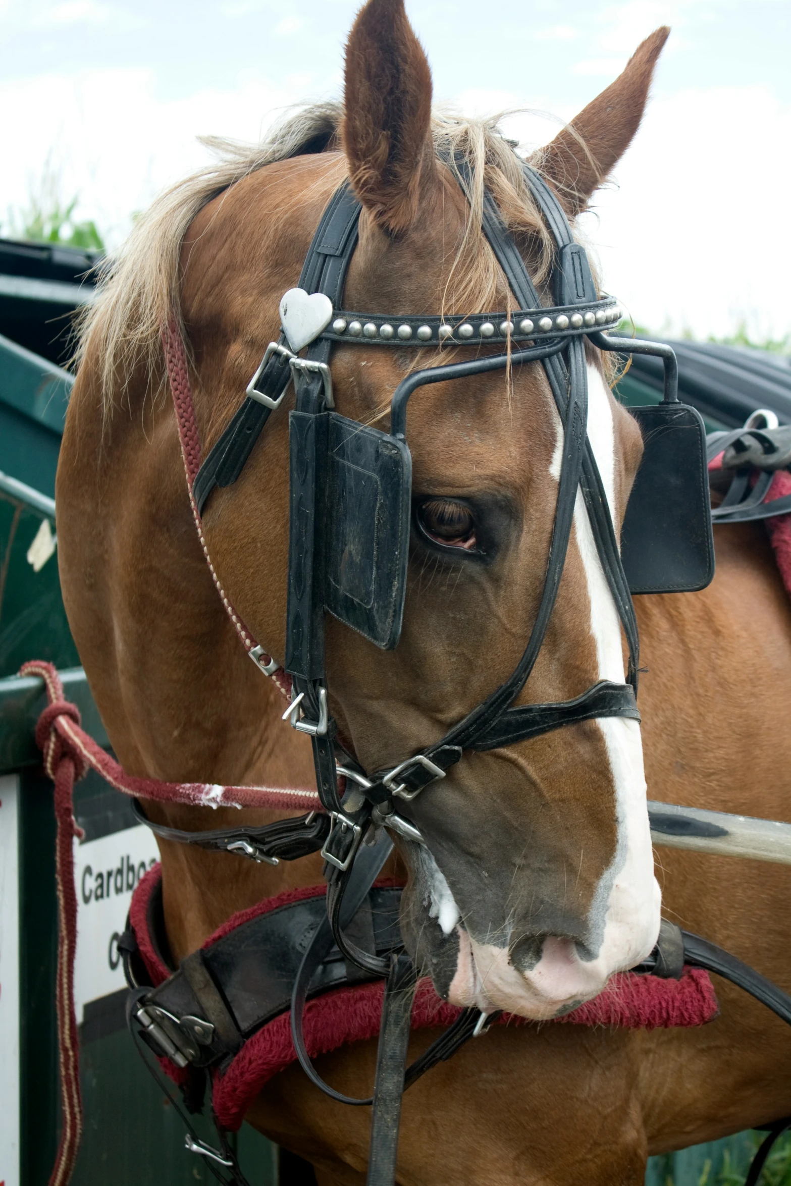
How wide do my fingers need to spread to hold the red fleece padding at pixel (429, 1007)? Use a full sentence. The width across the red fleece padding at pixel (429, 1007) works out to 11.4 cm.
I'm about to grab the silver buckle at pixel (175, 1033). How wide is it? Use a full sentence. A gripper closing on the silver buckle at pixel (175, 1033) needs an opening of about 3.9 cm.
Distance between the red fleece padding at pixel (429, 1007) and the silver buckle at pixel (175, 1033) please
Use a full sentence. The actual distance between the red fleece padding at pixel (429, 1007) and the silver buckle at pixel (175, 1033) is close to 22.6 cm.
